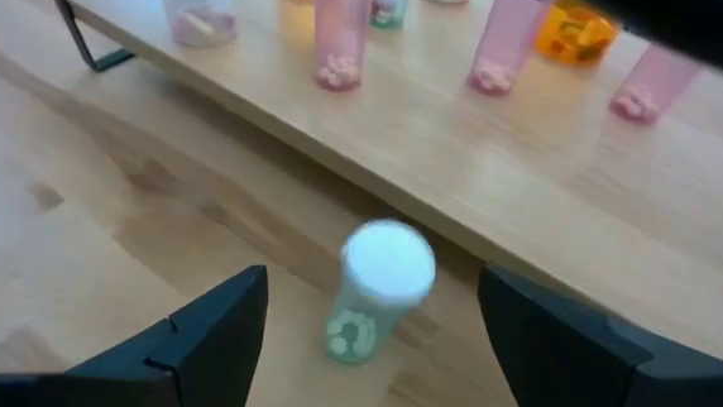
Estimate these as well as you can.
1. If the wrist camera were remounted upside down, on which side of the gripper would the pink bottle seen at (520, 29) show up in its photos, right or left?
left
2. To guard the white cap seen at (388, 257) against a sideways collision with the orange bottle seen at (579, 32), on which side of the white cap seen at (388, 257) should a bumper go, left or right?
right
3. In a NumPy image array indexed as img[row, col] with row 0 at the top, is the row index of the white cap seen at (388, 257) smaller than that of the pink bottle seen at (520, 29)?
no
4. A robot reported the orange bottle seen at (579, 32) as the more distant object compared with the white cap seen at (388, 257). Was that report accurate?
yes
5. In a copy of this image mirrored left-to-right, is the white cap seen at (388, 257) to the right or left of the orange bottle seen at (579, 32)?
right
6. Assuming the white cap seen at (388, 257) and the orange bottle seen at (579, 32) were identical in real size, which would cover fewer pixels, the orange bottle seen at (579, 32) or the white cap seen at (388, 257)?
the orange bottle
